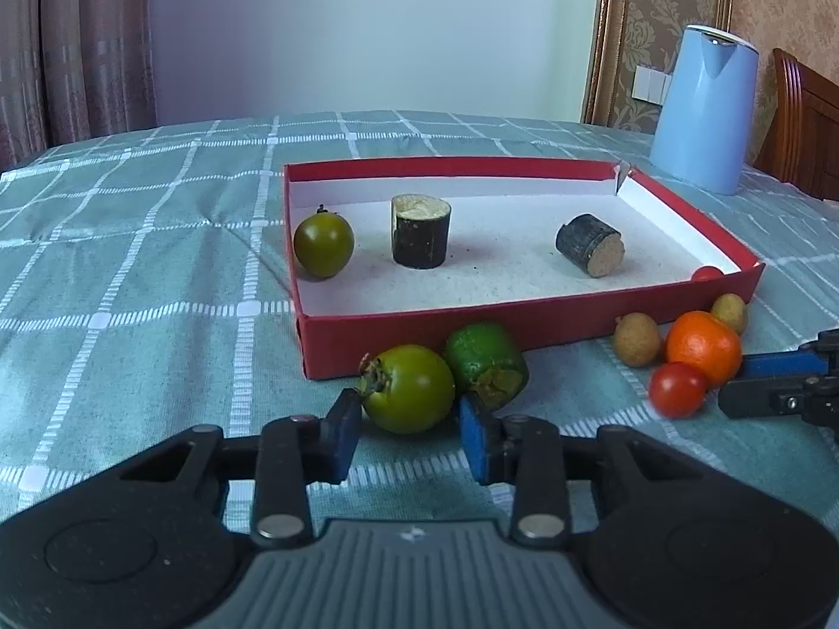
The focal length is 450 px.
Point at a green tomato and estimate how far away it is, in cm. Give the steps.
Position in the image: (406, 388)
Endpoints: (393, 347), (421, 431)
Apparent span = sqrt((421 - 393)^2 + (431 - 347)^2) = 89 px
Physical span: about 3.1 cm
Distance from the camera = focal length * physical span / apparent span = 450 * 3.1 / 89 = 15.7 cm
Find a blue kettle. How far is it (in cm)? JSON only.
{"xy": [700, 140], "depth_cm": 49.8}
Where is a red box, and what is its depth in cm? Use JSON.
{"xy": [505, 272], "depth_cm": 26.9}
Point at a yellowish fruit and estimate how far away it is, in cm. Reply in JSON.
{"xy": [638, 342], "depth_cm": 19.9}
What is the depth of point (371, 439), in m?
0.163
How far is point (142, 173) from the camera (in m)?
0.383
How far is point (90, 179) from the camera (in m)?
0.375
